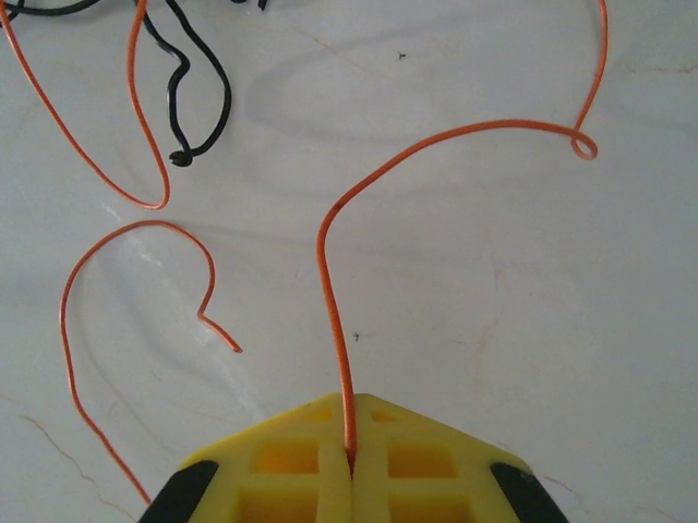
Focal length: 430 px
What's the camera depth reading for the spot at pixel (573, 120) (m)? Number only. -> 0.152
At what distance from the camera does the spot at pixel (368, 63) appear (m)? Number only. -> 0.157
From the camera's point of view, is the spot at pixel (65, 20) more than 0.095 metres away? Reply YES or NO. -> YES.
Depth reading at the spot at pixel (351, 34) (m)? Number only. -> 0.158
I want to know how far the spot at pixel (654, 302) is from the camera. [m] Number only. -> 0.151
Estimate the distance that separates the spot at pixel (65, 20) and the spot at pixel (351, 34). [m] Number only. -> 0.113
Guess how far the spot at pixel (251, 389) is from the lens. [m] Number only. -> 0.166
